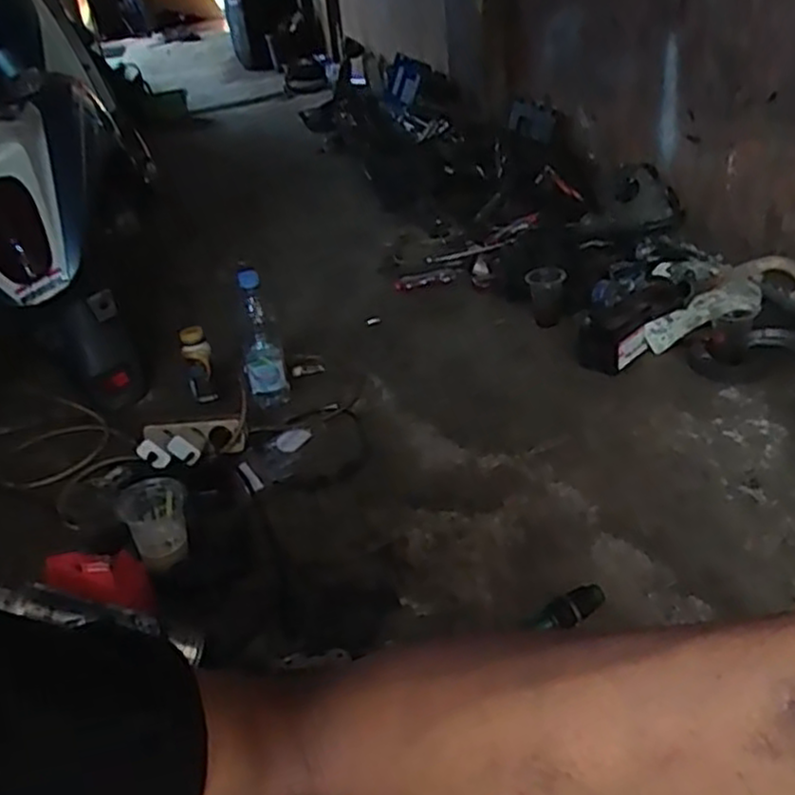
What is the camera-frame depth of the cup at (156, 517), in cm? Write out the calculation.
Edge pixels: (153, 477), (153, 569)
Real size across the line of sight ≈ 12.2 cm
Size in pixels = 569 - 477 = 92 px
Focal length ≈ 750 px
Depth = focal length × real size / size in pixels = 750 × 12.2 / 92 = 99.5 cm
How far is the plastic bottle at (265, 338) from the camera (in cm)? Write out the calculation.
Edge pixels: (246, 267), (272, 406)
Real size across the line of sight ≈ 23.7 cm
Size in pixels = √((272 - 246)² + (406 - 267)²) = 141 px
Depth = focal length × real size / size in pixels = 750 × 23.7 / 141 = 126.1 cm
